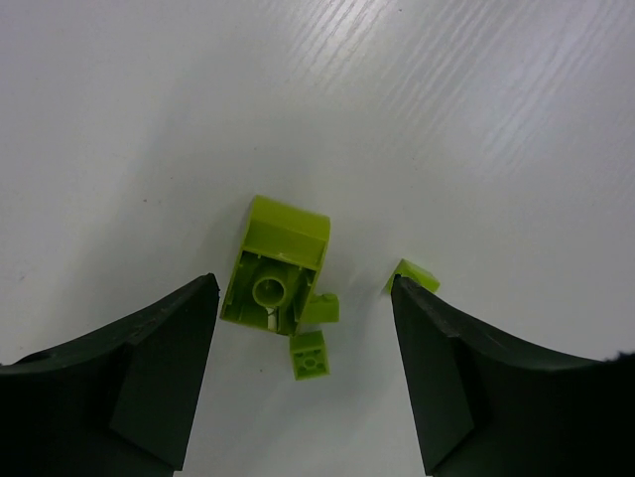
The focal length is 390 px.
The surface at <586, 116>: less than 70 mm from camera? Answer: No
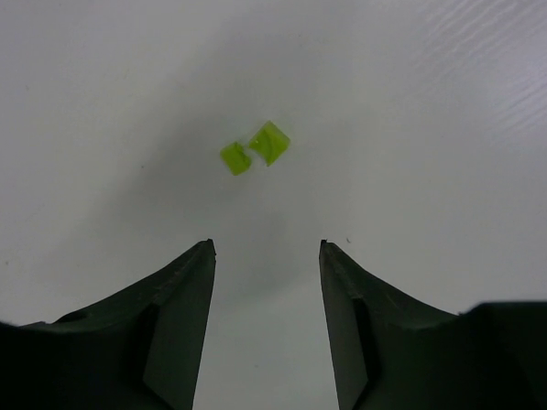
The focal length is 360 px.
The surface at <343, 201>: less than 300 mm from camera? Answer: Yes
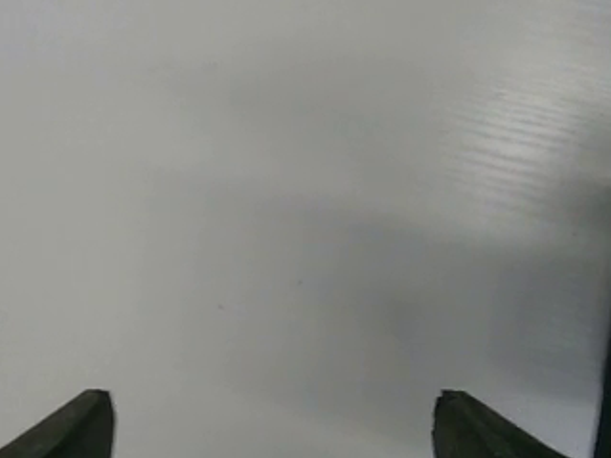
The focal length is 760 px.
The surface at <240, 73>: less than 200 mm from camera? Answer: No
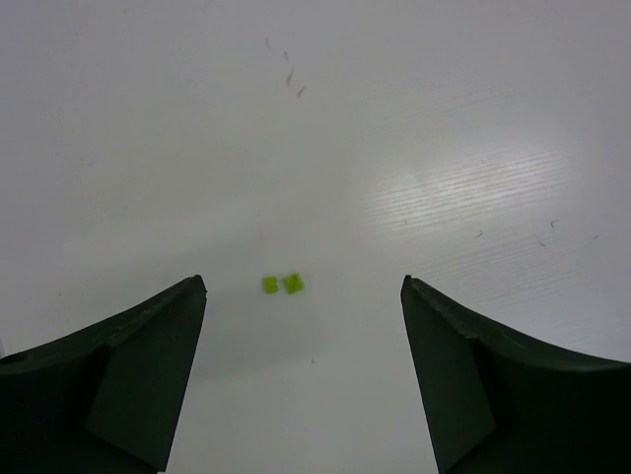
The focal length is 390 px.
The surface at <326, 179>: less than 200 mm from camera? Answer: No
